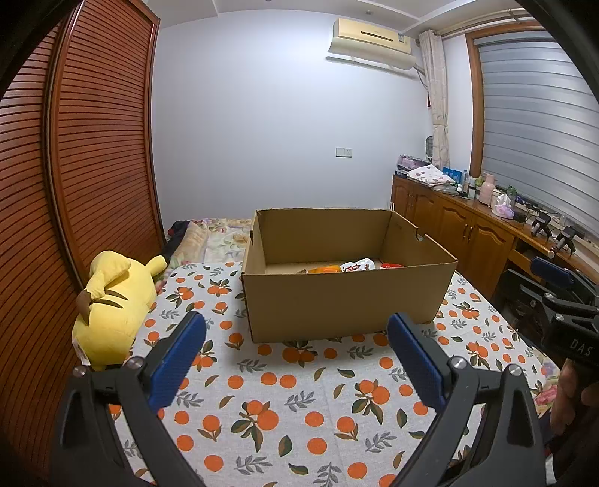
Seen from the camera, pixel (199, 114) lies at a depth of 171.7 cm.
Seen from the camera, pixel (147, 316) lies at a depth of 33.2 cm.
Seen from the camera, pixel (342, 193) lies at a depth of 229.7 cm.
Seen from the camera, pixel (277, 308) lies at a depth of 27.9 cm.
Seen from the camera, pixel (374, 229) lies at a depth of 50.4 cm.
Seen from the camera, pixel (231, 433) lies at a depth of 18.4 cm.
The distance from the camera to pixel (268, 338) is 30.8 cm.
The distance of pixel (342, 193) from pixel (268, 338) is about 216.5 cm.
